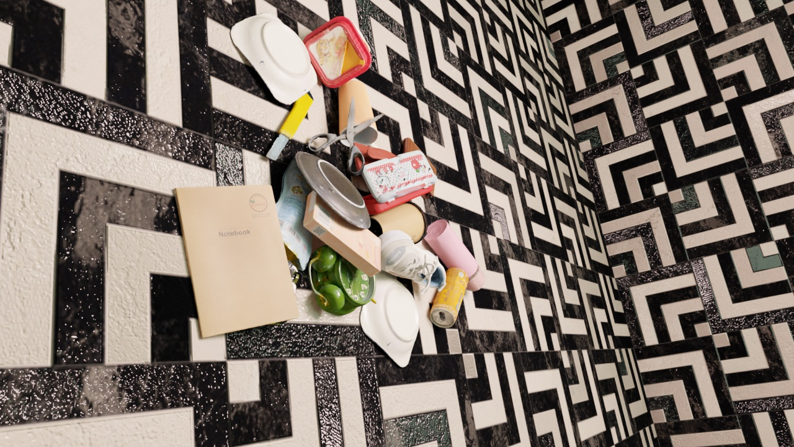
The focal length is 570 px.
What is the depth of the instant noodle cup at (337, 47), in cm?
115.6
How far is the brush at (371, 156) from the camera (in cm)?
117.6
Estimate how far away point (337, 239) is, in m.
0.943
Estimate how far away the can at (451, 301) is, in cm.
127.1
